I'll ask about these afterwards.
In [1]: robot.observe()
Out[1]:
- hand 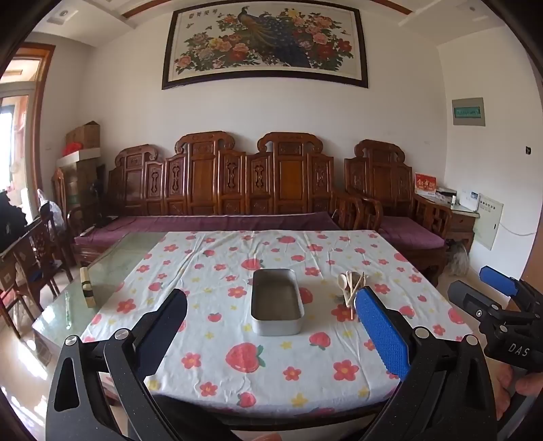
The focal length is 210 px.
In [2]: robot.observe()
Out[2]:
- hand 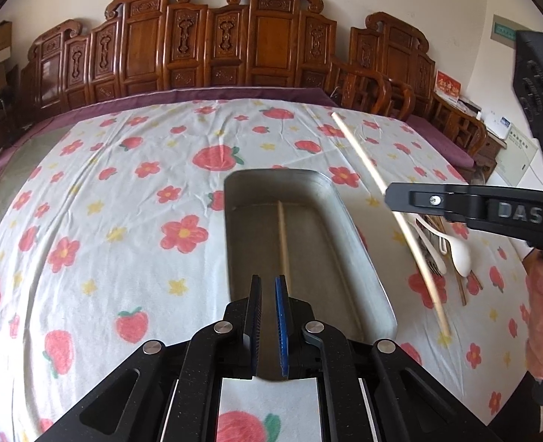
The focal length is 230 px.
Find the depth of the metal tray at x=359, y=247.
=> 20.0 centimetres
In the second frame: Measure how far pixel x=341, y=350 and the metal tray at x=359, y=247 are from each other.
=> 14.8 centimetres
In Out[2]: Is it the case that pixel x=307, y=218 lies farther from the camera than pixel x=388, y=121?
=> No
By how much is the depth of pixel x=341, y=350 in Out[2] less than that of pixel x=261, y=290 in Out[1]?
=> 53.1 centimetres
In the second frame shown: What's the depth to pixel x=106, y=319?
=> 16.5 centimetres
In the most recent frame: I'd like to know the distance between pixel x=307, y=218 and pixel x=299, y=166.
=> 11.7 centimetres
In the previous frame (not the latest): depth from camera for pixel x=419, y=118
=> 142.6 centimetres
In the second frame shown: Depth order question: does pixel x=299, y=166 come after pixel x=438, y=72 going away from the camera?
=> No
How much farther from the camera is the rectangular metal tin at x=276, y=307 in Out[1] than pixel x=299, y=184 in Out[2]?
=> 25.6 centimetres
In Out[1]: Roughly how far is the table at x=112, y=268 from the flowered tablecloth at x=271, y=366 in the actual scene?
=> 71.0 centimetres
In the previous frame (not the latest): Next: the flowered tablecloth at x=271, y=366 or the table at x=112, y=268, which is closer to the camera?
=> The flowered tablecloth
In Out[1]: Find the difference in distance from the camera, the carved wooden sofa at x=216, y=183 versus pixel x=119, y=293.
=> 106.6 centimetres
